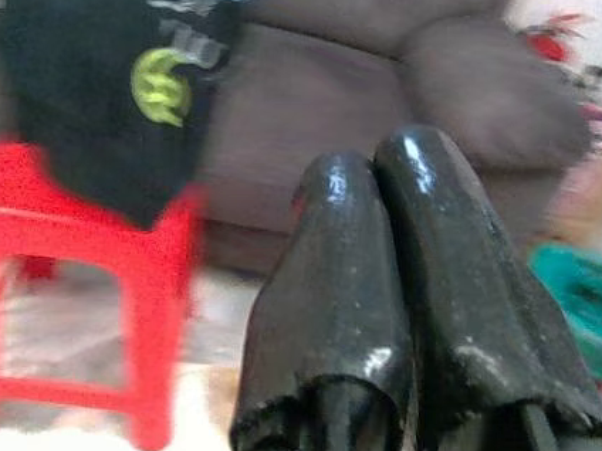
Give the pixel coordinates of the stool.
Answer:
(74, 251)

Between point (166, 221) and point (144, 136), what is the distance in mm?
182

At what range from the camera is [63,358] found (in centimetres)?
104.4

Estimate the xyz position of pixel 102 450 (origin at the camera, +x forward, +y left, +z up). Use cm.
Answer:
(93.4, 31.8, -35.9)

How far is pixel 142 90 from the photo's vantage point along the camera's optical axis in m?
0.533

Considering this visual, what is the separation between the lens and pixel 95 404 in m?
0.879

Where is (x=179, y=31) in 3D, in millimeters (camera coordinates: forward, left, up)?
(519, 111, 178)

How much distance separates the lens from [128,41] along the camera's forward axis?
0.514 meters

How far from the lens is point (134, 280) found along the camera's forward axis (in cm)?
73.9

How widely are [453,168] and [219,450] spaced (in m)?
0.991

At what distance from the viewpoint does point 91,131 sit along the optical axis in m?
0.560

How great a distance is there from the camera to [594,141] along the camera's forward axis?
3.191 ft

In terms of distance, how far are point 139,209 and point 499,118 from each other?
624mm

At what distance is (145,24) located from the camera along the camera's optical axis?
0.510m
